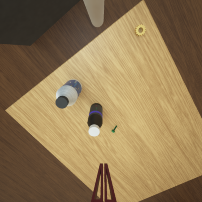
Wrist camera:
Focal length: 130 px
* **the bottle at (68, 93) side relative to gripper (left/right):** Left
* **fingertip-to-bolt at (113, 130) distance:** 16.1 in
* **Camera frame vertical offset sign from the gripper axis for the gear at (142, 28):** Up
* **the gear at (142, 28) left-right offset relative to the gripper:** 4.5 in right
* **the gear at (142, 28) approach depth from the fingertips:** 13.7 in
